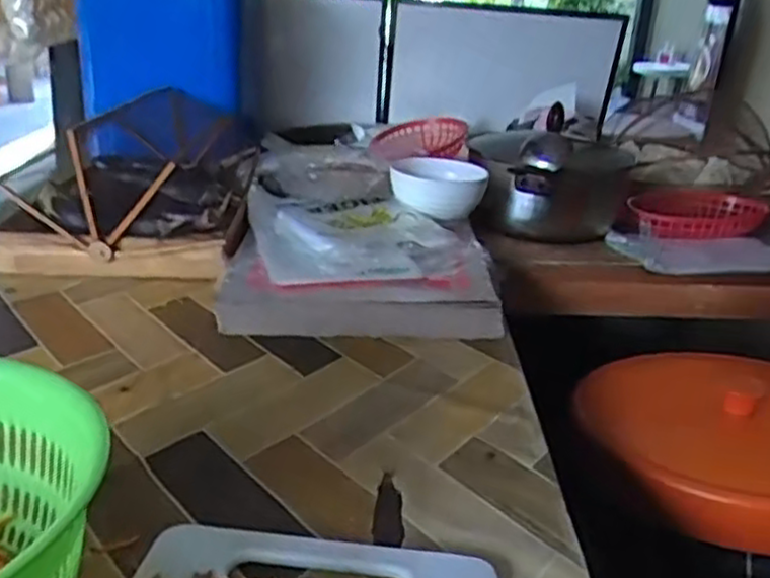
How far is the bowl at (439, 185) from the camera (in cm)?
99.8
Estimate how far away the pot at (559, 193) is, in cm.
104.6
